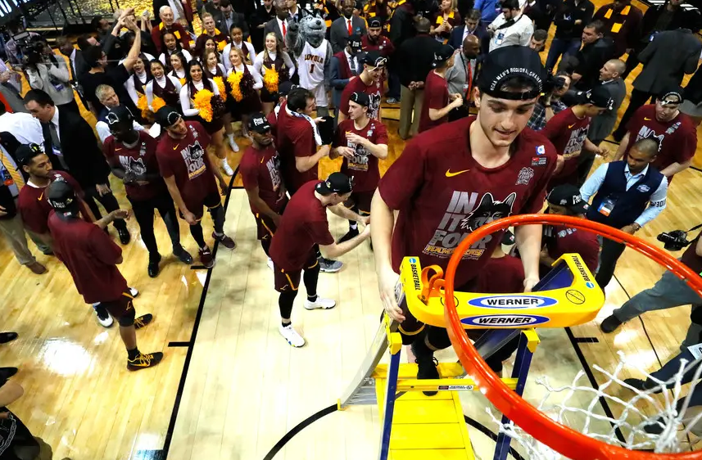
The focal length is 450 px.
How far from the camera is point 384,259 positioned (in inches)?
78.4

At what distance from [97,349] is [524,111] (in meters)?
4.33

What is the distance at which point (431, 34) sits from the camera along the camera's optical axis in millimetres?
7131

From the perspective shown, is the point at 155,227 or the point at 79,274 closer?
the point at 79,274

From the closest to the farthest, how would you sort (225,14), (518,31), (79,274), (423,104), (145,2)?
1. (79,274)
2. (423,104)
3. (518,31)
4. (225,14)
5. (145,2)

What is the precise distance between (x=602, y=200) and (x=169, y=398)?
13.5 ft

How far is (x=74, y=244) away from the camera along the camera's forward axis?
10.6ft

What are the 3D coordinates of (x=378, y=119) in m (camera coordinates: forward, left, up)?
(5.21, -0.31, 1.27)

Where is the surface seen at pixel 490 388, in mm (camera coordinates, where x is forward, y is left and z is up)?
(1183, -355, -406)

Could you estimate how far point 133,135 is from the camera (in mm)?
4032

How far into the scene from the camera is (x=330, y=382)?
3.98 metres

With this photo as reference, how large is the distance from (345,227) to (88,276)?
3.02 meters

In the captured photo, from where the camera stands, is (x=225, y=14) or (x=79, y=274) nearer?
(x=79, y=274)

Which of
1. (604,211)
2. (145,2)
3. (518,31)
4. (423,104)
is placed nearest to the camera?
(604,211)

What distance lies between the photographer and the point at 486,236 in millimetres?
2265

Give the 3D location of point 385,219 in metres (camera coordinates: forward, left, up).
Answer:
(2.12, -0.16, 0.05)

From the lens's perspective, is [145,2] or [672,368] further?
[145,2]

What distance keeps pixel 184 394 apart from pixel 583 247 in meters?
3.42

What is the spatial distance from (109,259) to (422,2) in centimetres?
744

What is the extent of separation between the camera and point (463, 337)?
1268 mm

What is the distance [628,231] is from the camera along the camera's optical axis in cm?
401

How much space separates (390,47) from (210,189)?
374cm

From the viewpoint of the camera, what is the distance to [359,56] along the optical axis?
20.4 ft
